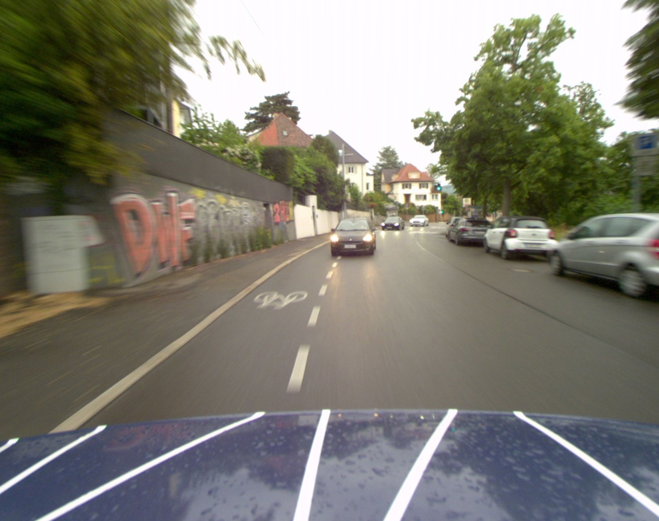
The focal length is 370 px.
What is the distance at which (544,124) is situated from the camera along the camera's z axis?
59.7 ft

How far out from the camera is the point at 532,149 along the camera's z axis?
20917 mm

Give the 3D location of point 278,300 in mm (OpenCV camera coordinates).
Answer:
(-1050, 786, 7760)

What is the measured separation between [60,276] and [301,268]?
6.52 m

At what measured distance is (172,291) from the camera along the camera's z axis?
26.3ft

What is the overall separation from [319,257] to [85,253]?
869cm

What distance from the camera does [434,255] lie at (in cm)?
1417

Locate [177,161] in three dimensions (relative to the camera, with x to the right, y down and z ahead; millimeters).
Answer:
(-4152, -2714, 9966)

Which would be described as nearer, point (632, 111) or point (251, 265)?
point (632, 111)

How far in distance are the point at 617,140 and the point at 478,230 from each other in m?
12.1

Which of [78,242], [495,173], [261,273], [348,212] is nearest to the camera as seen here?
[78,242]

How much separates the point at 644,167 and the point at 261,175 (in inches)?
604

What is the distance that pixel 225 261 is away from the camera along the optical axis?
12.8 meters

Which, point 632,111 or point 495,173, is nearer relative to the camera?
point 632,111

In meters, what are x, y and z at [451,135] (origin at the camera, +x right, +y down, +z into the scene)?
(7.62, -7.80, 22.76)

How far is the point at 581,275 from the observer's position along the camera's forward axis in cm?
856

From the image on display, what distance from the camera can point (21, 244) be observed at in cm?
688

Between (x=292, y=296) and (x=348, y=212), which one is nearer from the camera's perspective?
(x=292, y=296)

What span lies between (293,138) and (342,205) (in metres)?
15.5

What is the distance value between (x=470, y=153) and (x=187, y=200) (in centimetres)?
1659

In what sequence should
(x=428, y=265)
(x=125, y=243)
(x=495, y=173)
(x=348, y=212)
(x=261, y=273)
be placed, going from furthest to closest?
(x=348, y=212), (x=495, y=173), (x=428, y=265), (x=261, y=273), (x=125, y=243)

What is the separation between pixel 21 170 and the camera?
6.60 m

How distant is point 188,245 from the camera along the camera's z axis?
10.3 metres
